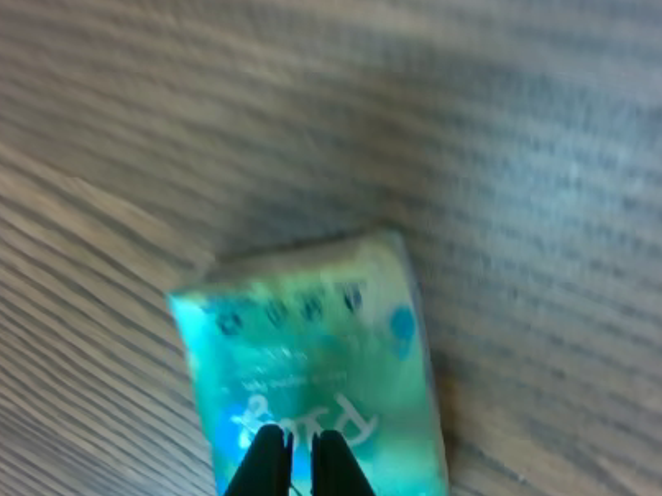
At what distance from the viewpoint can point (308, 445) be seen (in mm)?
106

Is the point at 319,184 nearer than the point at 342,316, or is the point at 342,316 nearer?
the point at 342,316

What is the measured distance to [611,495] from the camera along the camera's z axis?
13.0cm

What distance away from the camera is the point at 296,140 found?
134mm

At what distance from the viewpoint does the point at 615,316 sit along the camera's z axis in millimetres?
126

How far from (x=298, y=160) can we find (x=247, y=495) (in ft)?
0.283

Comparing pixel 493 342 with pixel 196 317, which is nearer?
pixel 196 317

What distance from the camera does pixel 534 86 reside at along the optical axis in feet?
0.408

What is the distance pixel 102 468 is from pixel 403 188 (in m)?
0.118

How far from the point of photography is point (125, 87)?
5.49 inches

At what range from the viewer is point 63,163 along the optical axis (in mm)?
144

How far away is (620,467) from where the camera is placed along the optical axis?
0.129m

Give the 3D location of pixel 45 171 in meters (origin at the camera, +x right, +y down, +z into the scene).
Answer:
(-0.079, -0.021, 0.145)

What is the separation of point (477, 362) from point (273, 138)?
2.97 inches

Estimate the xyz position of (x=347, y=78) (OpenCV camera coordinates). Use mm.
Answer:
(4, -41, 131)

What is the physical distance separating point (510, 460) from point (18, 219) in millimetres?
148

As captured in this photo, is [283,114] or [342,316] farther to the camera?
[283,114]

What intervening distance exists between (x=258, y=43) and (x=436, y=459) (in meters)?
0.106

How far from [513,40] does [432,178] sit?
0.036 meters

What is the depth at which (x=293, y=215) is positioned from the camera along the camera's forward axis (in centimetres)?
13.6

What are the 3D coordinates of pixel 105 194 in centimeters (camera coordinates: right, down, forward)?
(-6.1, -1.5, 14.3)
